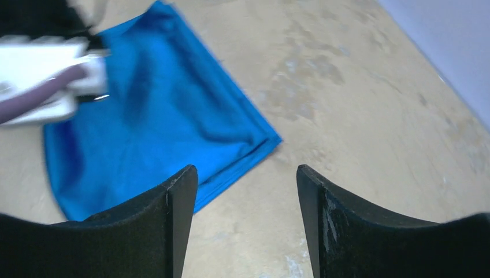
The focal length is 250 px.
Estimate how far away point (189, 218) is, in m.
0.128
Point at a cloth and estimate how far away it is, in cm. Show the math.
Position in the image: (177, 119)
Edge pixels: (56, 200), (219, 65)
Size in the image = √((219 - 56)² + (200 - 65)²) = 212 px
Actual size ≈ 25.3 cm
Depth = focal length · actual size / size in the image = 250 · 25.3 / 212 = 29.8 cm
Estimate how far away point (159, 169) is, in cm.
29.9
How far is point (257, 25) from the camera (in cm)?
39.1
